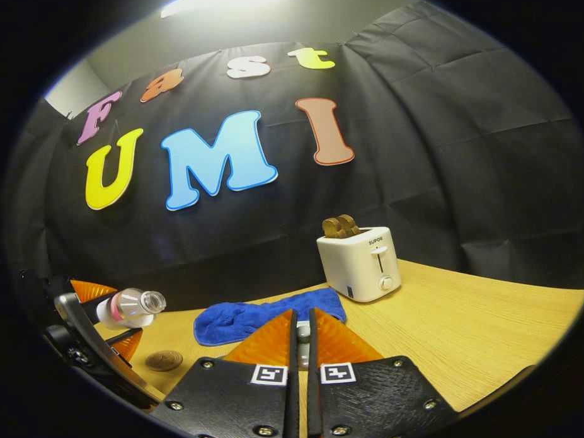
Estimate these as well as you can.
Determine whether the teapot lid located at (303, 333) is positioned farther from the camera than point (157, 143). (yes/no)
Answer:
No
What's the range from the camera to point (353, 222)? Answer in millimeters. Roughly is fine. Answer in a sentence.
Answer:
It's roughly 449 mm from the lens.
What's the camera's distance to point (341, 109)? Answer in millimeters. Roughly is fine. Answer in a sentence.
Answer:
The depth is 676 mm.
